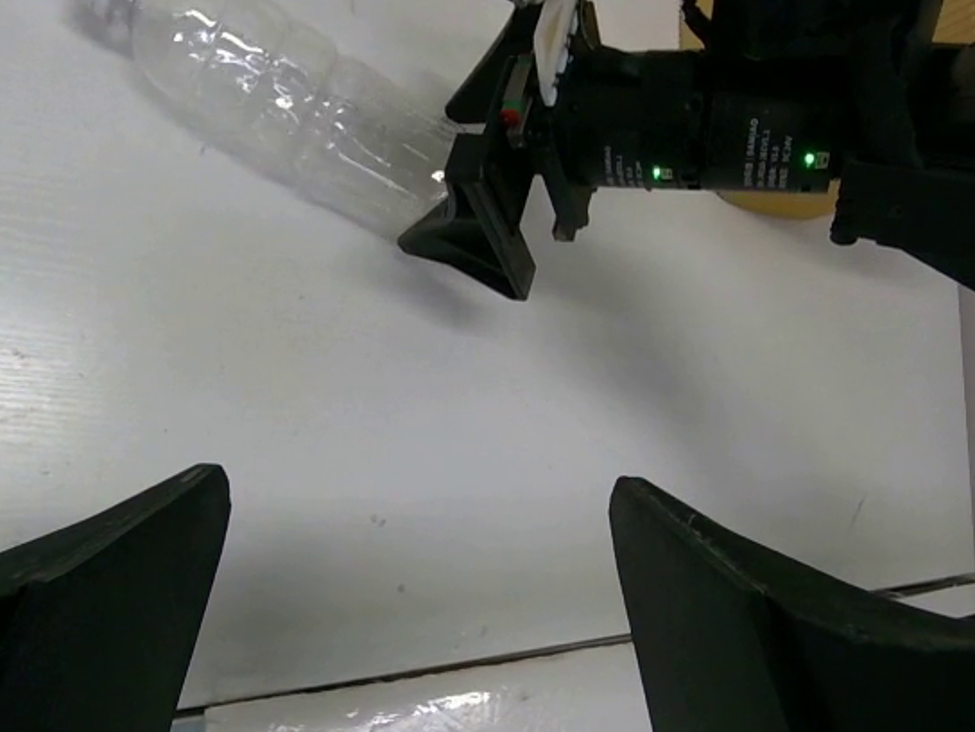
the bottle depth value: 36.2 cm
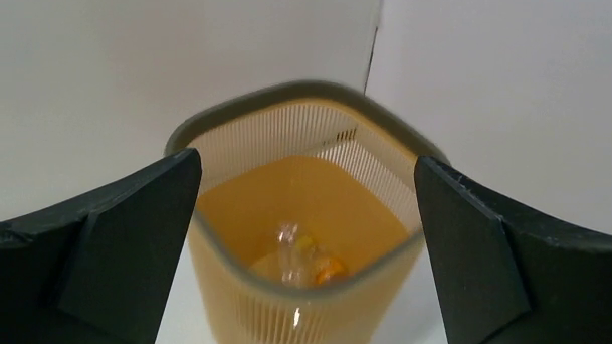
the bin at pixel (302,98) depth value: 49.7 cm
